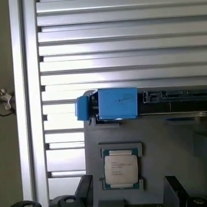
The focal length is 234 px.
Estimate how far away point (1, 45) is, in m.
1.145
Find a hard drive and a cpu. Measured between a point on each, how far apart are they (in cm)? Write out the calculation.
Hard drive: at (163, 103), depth: about 15.8 cm
Cpu: at (121, 168), depth: about 29.6 cm
Offset across the image: about 7.8 cm
Depth offset = 29.6 - 15.8 = 13.8 cm
Distance = sqrt(offset across the image^2 + depth offset^2) = sqrt(7.8^2 + 13.8^2) = 15.9 cm
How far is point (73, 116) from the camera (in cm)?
31.6
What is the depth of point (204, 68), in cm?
30.9
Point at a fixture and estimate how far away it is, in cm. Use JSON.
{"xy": [170, 148], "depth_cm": 30.8}
